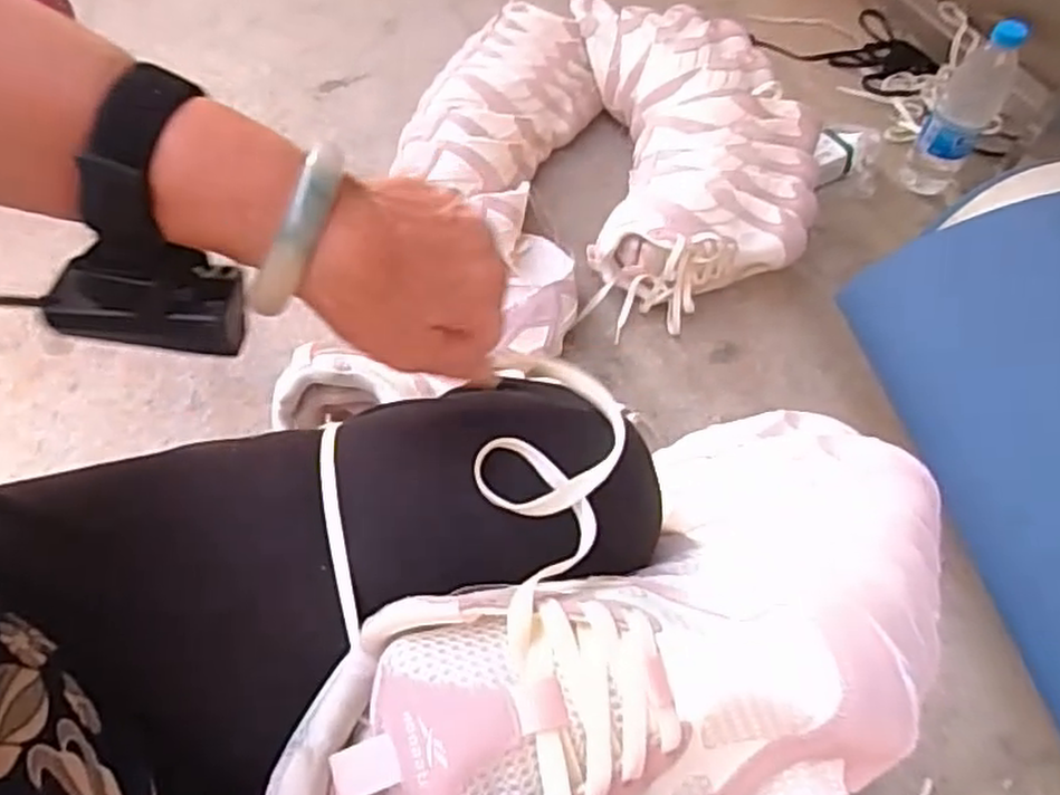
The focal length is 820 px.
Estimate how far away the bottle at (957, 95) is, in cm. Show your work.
Edges: (1023, 21), (910, 190)
Physical span ≈ 23.9 cm
Apparent span = sqrt((1023 - 910)^2 + (190 - 21)^2) = 203 px
Depth = focal length * physical span / apparent span = 820 * 23.9 / 203 = 96.5 cm
